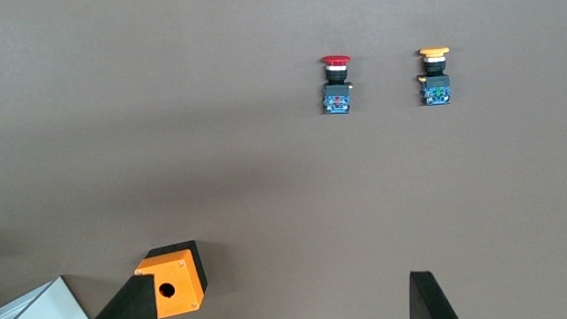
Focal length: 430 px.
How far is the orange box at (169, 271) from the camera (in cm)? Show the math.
True size ≈ 9.8 cm
Edge pixels: (163, 246), (180, 313)
Size in the image = sqrt((180 - 163)^2 + (313 - 246)^2) = 69 px
Depth = focal length * true size / size in the image = 430 * 9.8 / 69 = 61.1 cm
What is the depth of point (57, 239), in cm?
63.3
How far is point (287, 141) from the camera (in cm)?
61.8
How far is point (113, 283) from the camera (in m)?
0.65
